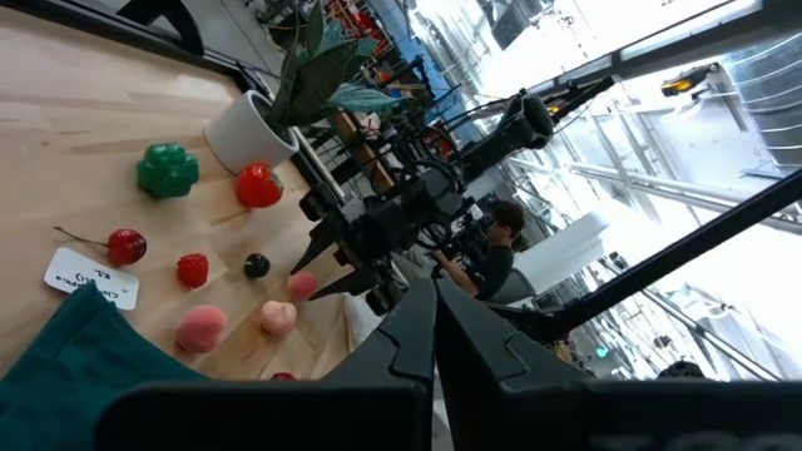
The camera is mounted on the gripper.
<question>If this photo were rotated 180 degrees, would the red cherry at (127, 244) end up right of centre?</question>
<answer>Yes</answer>
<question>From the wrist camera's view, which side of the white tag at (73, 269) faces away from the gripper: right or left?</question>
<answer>Left</answer>
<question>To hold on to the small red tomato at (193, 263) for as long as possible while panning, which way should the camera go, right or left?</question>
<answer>Left</answer>
